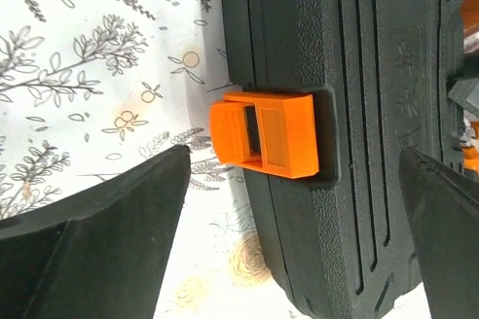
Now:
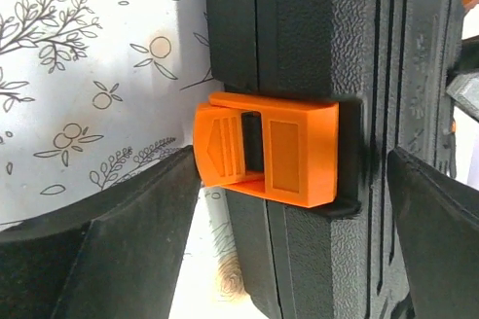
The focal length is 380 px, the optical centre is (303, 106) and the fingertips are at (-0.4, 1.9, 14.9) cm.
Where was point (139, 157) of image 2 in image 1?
[175, 140]
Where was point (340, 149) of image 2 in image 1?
[317, 132]
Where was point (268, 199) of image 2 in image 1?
[267, 174]
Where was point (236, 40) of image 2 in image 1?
[240, 51]
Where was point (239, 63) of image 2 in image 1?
[242, 68]
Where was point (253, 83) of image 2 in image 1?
[252, 82]
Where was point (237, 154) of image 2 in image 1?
[242, 138]
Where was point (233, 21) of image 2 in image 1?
[237, 37]
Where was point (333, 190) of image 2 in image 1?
[314, 165]
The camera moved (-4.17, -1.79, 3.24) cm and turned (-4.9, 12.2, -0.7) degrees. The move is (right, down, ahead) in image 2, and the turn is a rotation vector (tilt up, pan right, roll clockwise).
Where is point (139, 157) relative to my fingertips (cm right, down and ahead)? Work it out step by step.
Match in image 1: (175, 140)
Lens distortion: small
Corrected for the turn = (175, 140) rotated by (4.9, -12.2, 0.7) degrees = (77, 107)
Shift in x = 77 − 139 = -62 px
Pixels from centre = 77 − 303 = -226 px
Depth = (focal length × move right − pixels from centre × move ahead) ÷ shift = (380 × (-4.17) − (-226) × 3.24) ÷ (-62) = (-1584.6 − (-732.24)) ÷ (-62) = -852.36 ÷ (-62) = 13.7 cm
Right of the camera = (x − centre x) × depth ÷ focal length = (139 − 303) × 13.7 ÷ 380 = -5.9 cm
Down from the camera = (y − centre y) × depth ÷ focal length = (157 − 106) × 13.7 ÷ 380 = 1.8 cm
Offset = (right, down, depth) − fingertips = (-5.9, 1.8, 13.7) − (-0.4, 1.9, 14.9) = (-5.5, -0.1, -1.2) cm
Between the fingers? no
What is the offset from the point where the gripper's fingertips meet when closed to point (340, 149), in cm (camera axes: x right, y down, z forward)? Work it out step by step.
Match in image 1: (317, 132)
Lens distortion: small
Corrected for the turn = (317, 132) rotated by (4.9, -12.2, 0.7) degrees = (235, 99)
Shift in x = 235 − 340 = -105 px
Pixels from centre = 235 − 303 = -68 px
Depth = (focal length × move right − pixels from centre × move ahead) ÷ shift = (380 × (-4.17) − (-68) × 3.24) ÷ (-105) = (-1584.6 − (-220.32)) ÷ (-105) = -1364.28 ÷ (-105) = 13.0 cm
Right of the camera = (x − centre x) × depth ÷ focal length = (340 − 303) × 13.0 ÷ 380 = 1.3 cm
Down from the camera = (y − centre y) × depth ÷ focal length = (149 − 106) × 13.0 ÷ 380 = 1.5 cm
Offset = (right, down, depth) − fingertips = (1.3, 1.5, 13.0) − (-0.4, 1.9, 14.9) = (1.7, -0.4, -1.9) cm
Between the fingers? maybe
